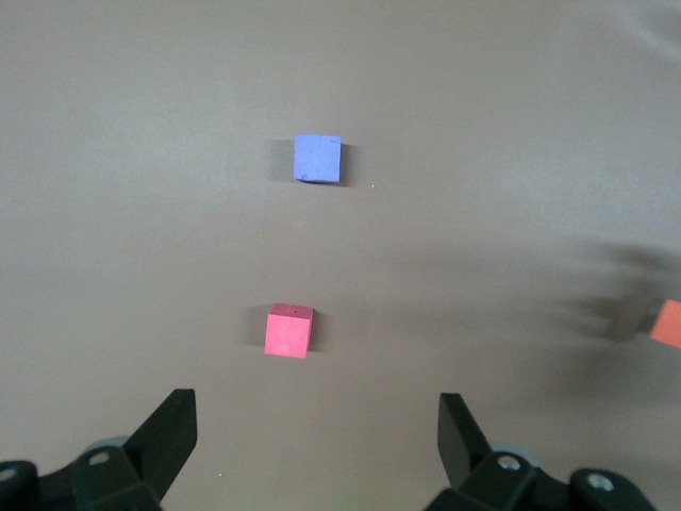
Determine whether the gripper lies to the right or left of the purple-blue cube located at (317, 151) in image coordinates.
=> Right
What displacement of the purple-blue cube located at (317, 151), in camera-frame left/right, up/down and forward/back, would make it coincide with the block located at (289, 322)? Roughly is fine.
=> Left: 4 cm, down: 23 cm and forward: 4 cm
